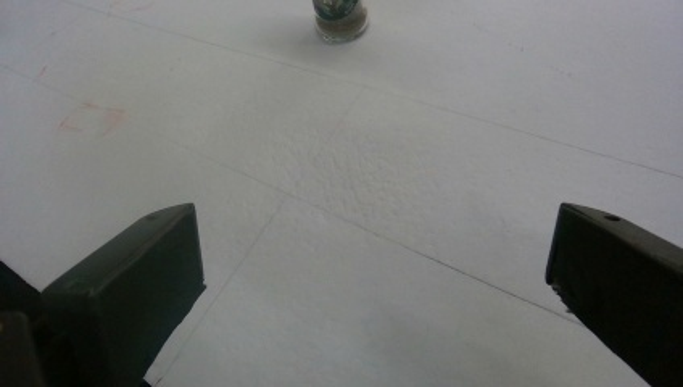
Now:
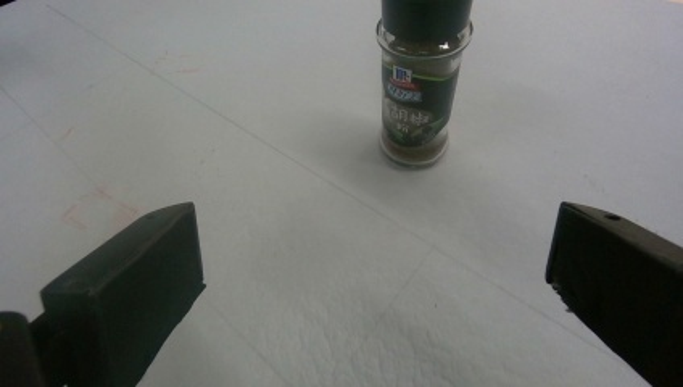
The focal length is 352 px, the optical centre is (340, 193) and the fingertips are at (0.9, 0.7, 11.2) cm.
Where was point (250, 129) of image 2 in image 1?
[207, 40]
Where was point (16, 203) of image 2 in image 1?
[13, 127]
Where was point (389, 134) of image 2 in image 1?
[319, 12]
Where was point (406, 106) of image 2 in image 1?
out of view
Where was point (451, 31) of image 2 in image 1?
out of view
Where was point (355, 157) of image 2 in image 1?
[297, 42]
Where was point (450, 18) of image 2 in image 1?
out of view
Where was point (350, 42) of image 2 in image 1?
out of view
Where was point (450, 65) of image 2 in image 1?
out of view
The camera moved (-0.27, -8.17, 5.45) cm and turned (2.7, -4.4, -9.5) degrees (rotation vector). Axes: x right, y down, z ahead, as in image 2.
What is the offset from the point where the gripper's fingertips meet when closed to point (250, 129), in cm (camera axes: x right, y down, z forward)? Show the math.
Match in image 1: (207, 40)
Lens distortion: small
Corrected for the turn = (207, 40) rotated by (-2.7, 4.4, 9.5) degrees = (264, 46)
Disparity in y = 46 − 129 = -83 px
Pixels from centre = 46 − 193 = -147 px
Depth = (focal length × move down − pixels from centre × move ahead) ÷ disparity = (352 × (-8.17) − (-147) × 5.45) ÷ (-83) = (-2875.84 − (-801.15)) ÷ (-83) = -2074.69 ÷ (-83) = 25.0 cm
Right of the camera = (x − centre x) × depth ÷ focal length = (250 − 340) × 25.0 ÷ 352 = -6.4 cm
Down from the camera = (y − centre y) × depth ÷ focal length = (129 − 193) × 25.0 ÷ 352 = -4.5 cm
Offset = (right, down, depth) − fingertips = (-6.4, -4.5, 25.0) − (0.9, 0.7, 11.2) = (-7.3, -5.2, 13.8) cm
Between the fingers? no
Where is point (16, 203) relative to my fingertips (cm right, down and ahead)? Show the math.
Match in image 1: (13, 127)
Lens distortion: small
Corrected for the turn = (13, 127) rotated by (-2.7, 4.4, 9.5) degrees = (76, 101)
Disparity in y = 101 − 203 = -102 px
Pixels from centre = 101 − 193 = -92 px
Depth = (focal length × move down − pixels from centre × move ahead) ÷ disparity = (352 × (-8.17) − (-92) × 5.45) ÷ (-102) = (-2875.84 − (-501.4)) ÷ (-102) = -2374.44 ÷ (-102) = 23.3 cm
Right of the camera ≈ -21.7 cm
Down from the camera ≈ 0.7 cm
Offset = (right, down, depth) − fingertips = (-21.7, 0.7, 23.3) − (0.9, 0.7, 11.2) = (-22.6, 0.0, 12.1) cm
Between the fingers? no
